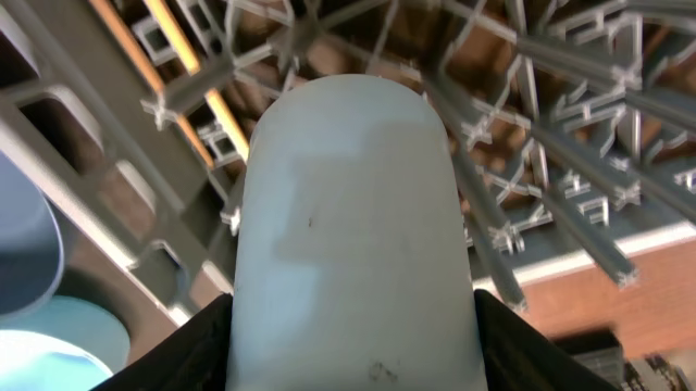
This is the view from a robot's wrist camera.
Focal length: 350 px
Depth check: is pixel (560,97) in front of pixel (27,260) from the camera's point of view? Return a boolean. true
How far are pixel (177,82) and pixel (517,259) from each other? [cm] ~24.7 cm
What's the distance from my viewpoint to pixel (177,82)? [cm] About 14.3 cm.
